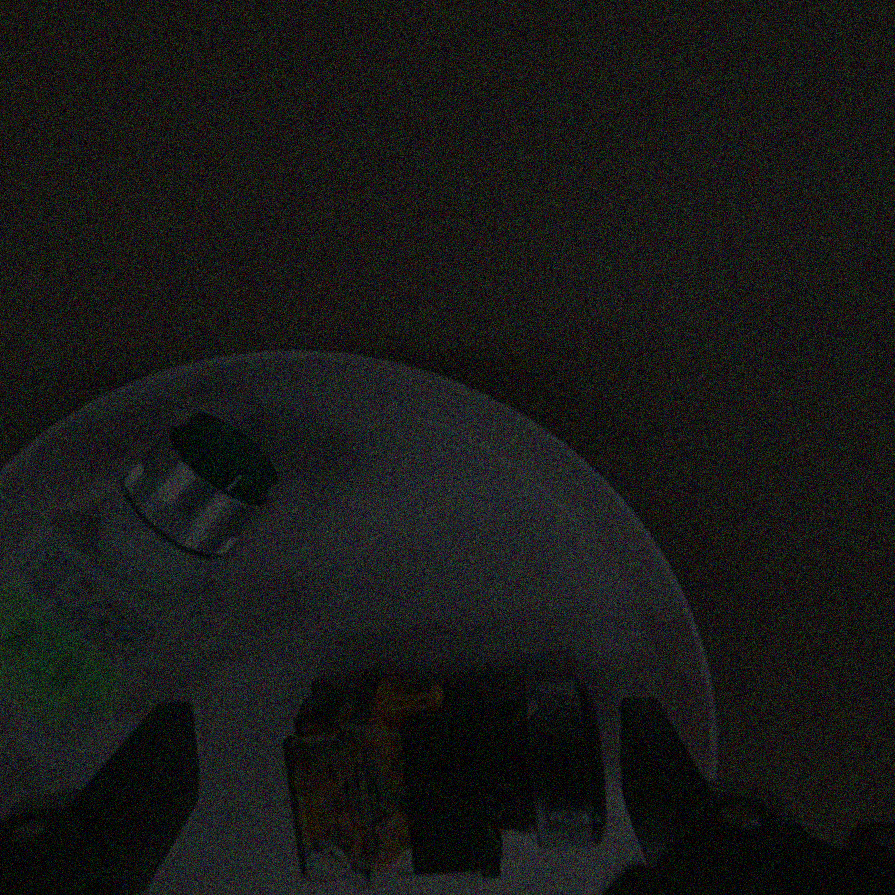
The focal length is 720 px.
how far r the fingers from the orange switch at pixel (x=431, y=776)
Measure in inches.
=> 0.6 inches
